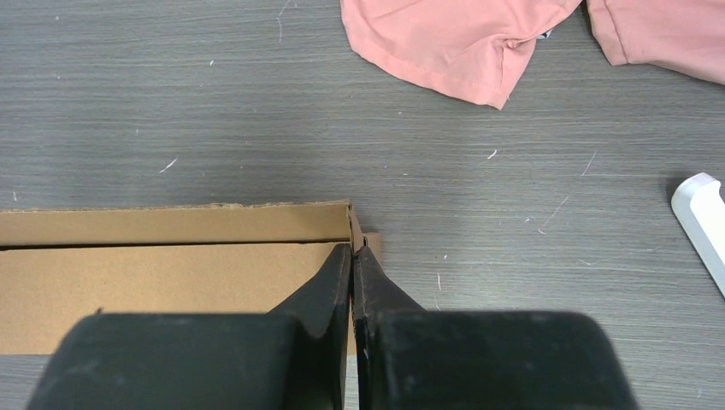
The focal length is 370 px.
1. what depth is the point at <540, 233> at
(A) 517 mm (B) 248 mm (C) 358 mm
C
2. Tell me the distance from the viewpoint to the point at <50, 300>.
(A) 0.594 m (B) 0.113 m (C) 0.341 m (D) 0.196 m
D
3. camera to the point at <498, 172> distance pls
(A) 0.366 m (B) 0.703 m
A
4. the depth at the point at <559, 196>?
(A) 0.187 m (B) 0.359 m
B
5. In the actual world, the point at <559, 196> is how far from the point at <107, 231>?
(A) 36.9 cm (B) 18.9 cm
A
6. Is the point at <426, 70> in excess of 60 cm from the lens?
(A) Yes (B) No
B
